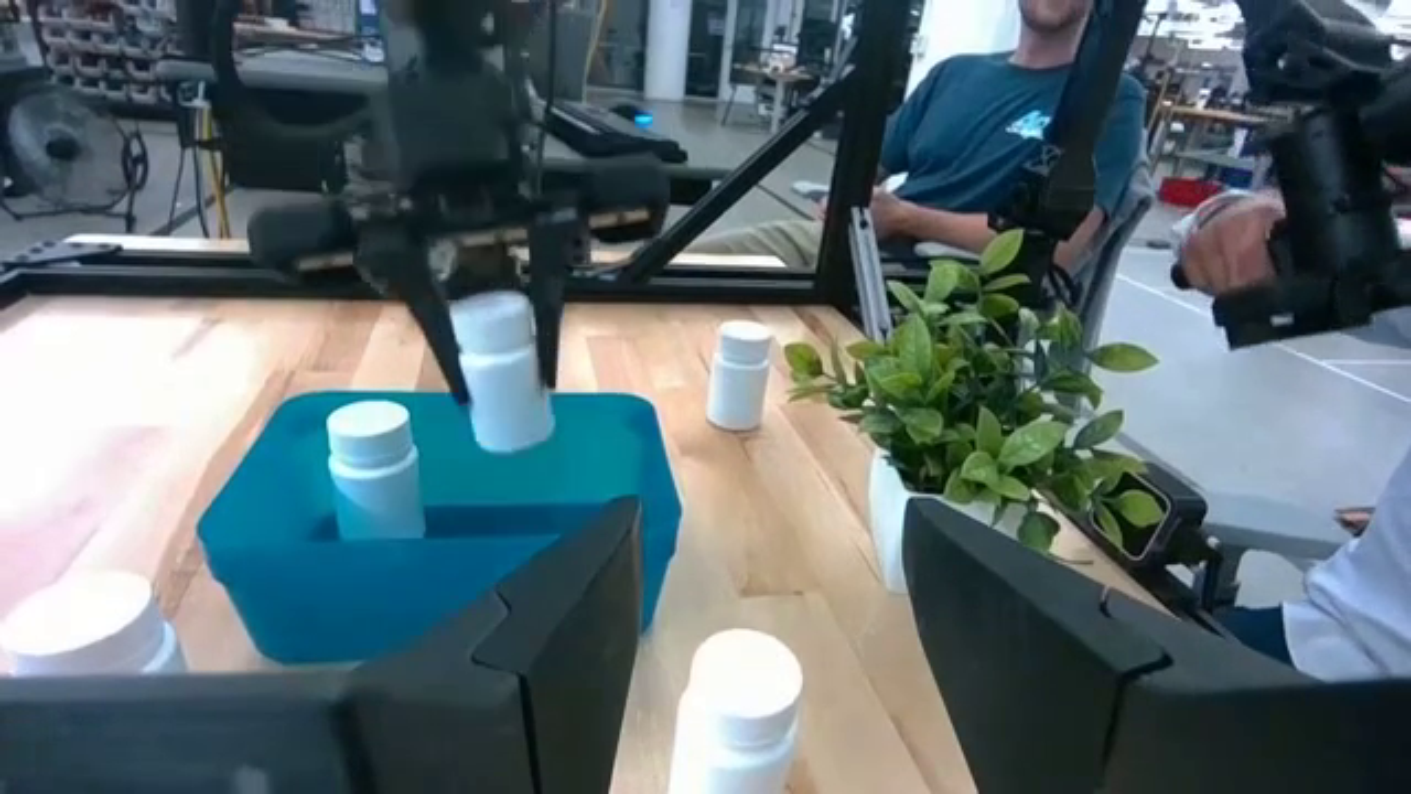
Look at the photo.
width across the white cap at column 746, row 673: 34 mm
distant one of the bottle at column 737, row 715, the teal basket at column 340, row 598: the teal basket
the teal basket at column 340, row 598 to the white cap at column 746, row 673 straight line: 171 mm
